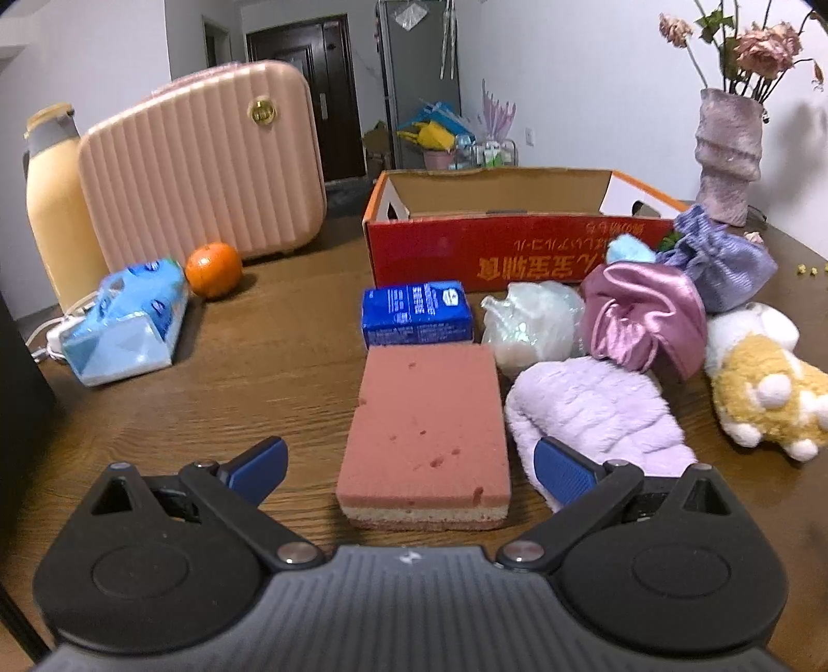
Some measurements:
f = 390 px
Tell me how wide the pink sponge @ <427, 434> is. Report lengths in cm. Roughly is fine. 7 cm
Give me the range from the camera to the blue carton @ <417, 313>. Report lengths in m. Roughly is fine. 0.26 m
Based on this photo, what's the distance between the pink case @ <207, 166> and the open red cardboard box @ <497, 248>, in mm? 314 mm
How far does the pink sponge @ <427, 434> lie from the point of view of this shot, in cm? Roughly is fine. 16 cm
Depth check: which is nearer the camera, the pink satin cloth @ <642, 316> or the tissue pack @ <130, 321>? The pink satin cloth
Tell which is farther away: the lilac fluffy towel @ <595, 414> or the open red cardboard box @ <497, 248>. The open red cardboard box
